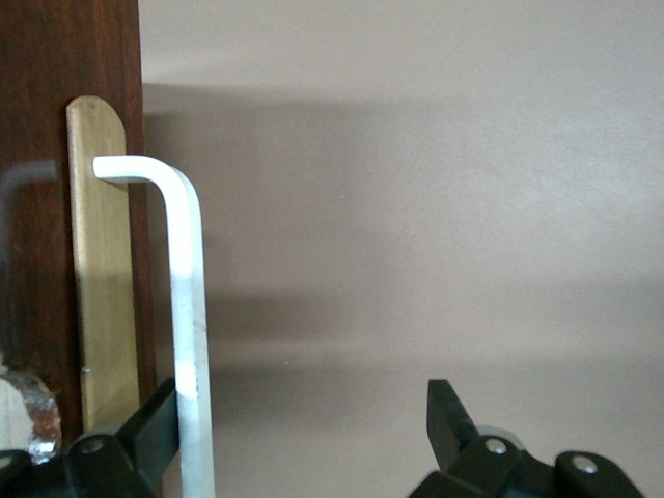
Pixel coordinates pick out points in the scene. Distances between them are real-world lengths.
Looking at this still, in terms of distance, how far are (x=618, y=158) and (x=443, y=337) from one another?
0.164 m

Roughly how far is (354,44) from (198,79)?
112 mm

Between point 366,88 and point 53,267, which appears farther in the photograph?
point 366,88

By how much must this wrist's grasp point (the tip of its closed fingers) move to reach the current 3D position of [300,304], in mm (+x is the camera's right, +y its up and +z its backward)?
(-14, 27, -117)

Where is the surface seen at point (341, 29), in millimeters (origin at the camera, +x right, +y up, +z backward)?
(5, 154, -275)

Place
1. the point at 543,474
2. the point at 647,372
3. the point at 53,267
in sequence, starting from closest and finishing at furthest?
1. the point at 543,474
2. the point at 53,267
3. the point at 647,372

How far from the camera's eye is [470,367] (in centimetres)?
27.1

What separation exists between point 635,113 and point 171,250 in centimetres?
29.3

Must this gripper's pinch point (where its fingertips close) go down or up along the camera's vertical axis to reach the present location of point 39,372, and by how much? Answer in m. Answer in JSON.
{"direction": "up", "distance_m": 0.026}

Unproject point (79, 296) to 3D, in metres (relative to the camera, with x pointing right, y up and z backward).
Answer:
(-0.084, -0.014, -0.131)

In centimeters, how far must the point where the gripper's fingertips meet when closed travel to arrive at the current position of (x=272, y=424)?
13.9

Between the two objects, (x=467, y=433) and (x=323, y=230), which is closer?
(x=467, y=433)

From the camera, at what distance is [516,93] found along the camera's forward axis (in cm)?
26.5

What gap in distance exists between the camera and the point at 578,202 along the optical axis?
0.863 feet

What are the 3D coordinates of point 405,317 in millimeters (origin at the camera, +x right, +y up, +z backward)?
(48, -44, -275)

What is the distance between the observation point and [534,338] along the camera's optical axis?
26.7 centimetres

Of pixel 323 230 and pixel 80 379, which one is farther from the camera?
pixel 323 230

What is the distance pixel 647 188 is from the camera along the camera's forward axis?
259 millimetres

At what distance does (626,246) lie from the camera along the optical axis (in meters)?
0.261

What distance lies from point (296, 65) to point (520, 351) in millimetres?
248

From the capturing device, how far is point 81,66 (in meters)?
0.138

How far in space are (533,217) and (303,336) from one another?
6.90 inches

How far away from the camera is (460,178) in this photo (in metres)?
0.270

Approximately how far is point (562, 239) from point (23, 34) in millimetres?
289

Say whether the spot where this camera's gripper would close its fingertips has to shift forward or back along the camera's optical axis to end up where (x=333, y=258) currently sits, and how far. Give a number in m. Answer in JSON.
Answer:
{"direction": "forward", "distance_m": 0.114}

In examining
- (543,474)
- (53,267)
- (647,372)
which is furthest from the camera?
(647,372)

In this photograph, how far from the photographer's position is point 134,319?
0.151 metres
